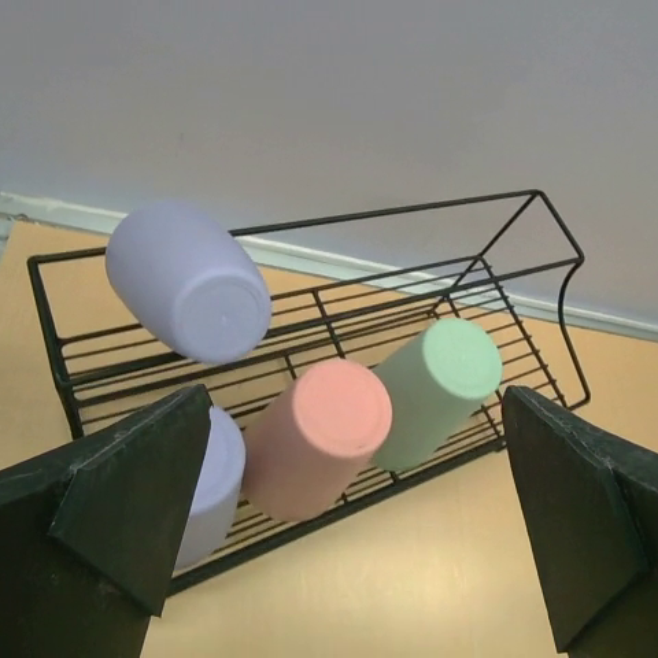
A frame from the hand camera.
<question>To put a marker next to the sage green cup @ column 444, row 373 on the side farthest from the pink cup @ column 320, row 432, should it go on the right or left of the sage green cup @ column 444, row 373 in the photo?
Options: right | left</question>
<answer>right</answer>
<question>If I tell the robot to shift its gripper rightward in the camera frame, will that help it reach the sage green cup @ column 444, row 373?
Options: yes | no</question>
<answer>yes</answer>
